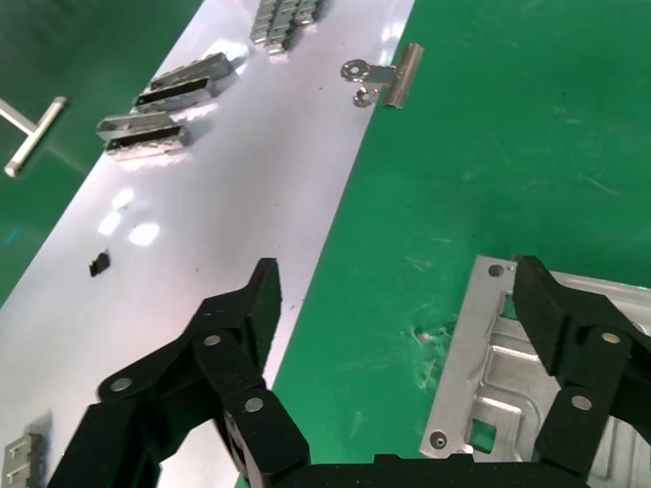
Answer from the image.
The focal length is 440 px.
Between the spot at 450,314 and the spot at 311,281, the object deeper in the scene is the spot at 311,281.
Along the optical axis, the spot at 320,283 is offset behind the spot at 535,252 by forty-four millimetres.
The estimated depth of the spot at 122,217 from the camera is four hundred five millimetres.
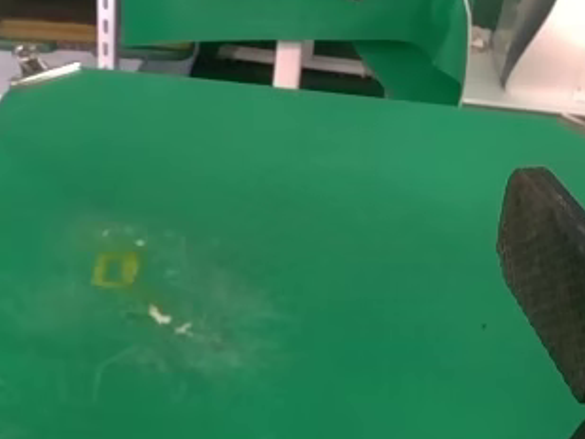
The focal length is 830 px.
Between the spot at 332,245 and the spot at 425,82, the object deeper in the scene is the spot at 425,82.
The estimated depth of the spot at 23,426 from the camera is four hundred seventy-one millimetres.
